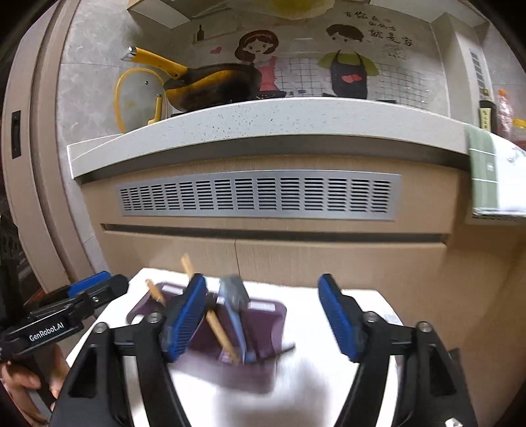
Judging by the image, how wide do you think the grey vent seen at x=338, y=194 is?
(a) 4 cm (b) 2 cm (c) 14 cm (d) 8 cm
d
